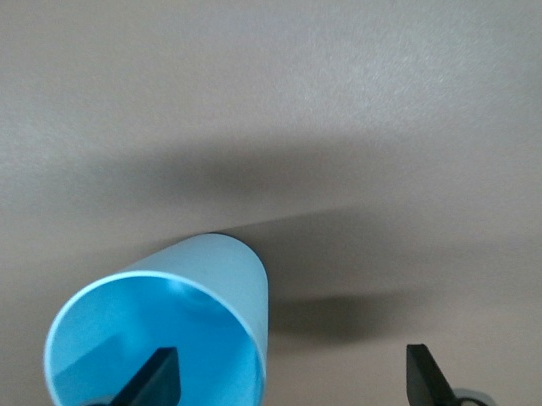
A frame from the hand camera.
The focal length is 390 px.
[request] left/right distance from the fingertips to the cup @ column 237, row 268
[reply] Left by 2.4 cm
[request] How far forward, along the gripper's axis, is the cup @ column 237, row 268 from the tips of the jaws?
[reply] Approx. 0.7 cm
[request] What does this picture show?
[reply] A light blue cup lies on its side on a plain greyish-brown surface, with two black gripper fingers at the bottom edge of the view.
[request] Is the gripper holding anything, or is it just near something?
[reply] Not clearly holding anything; one finger is at the blue cup's opening.
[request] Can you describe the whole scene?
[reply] A light blue cup lies on a plain greyish-brown surface with its open end facing the lower left. Two black gripper fingers reach in from the bottom edge, one of them overlapping the cup's opening. Soft shadows fall across the surface, and nothing else is sitting on it.
